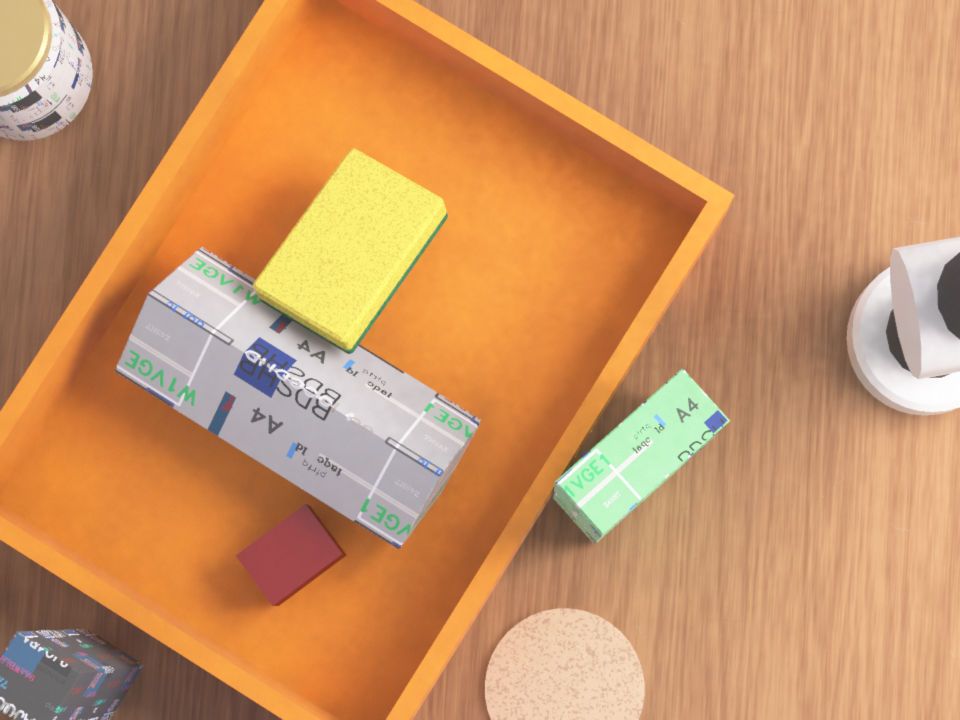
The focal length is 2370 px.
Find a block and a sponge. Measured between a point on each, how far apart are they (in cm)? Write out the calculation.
Block: pixel (291, 555), depth ~ 142.2 cm
Sponge: pixel (351, 250), depth ~ 140.1 cm
Offset across the image ~ 18.6 cm
Depth offset = 142.2 - 140.1 = 2.1 cm
Total distance = sqrt(offset across the image**2 + depth offset**2) = sqrt(18.6**2 + 2.1**2) = 18.7 cm
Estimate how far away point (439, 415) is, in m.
1.410
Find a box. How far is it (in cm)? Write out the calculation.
Position in the image: (638, 456)
Edge pixels: (614, 429), (662, 483)
Span in pixels = sqrt((662 - 614)**2 + (483 - 429)**2) = 72 px
Physical span ~ 3.8 cm
Distance = focal length * physical span / span in pixels = 2370 * 3.8 / 72 = 125.1 cm
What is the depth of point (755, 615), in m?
1.448
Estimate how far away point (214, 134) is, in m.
1.442
